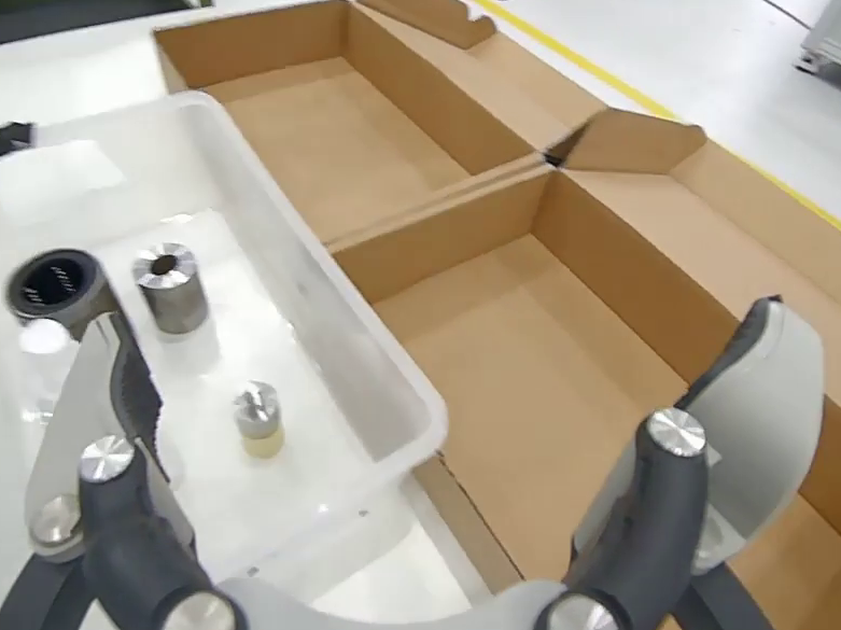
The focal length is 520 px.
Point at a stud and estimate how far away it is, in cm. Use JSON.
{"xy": [256, 419], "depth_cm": 27.7}
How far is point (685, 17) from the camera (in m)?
2.73
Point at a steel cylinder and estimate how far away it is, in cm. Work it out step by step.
Pixel: (170, 287)
Opposite edges: (158, 253), (187, 333)
Size in the image = sqrt((187 - 158)^2 + (333 - 253)^2) = 85 px
True size: about 5.7 cm
Depth = focal length * true size / size in the image = 520 * 5.7 / 85 = 34.9 cm
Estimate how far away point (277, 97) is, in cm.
53.9
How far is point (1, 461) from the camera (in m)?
0.29
